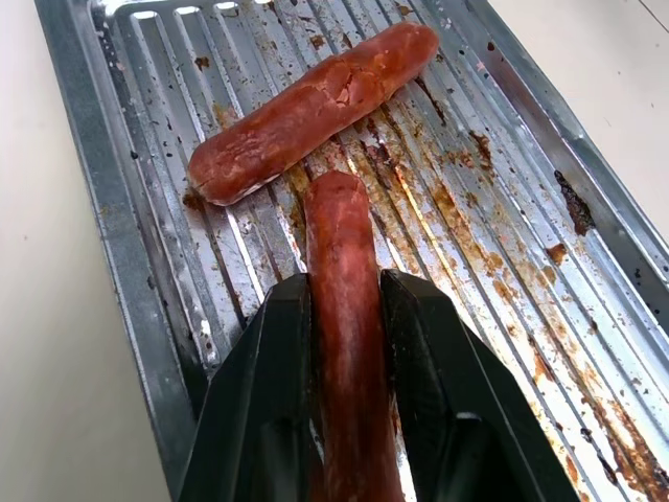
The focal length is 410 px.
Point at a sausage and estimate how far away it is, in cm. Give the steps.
Pixel: (349, 84)
Edge pixels: (295, 82), (330, 135)
Span in the image = sqrt((330 - 295)**2 + (135 - 82)**2) = 64 px
True span ~ 1.7 cm
Distance from the camera = focal length * true span / span in the image = 410 * 1.7 / 64 = 10.9 cm
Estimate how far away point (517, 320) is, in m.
0.118
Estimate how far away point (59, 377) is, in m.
0.095
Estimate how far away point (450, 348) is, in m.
0.067
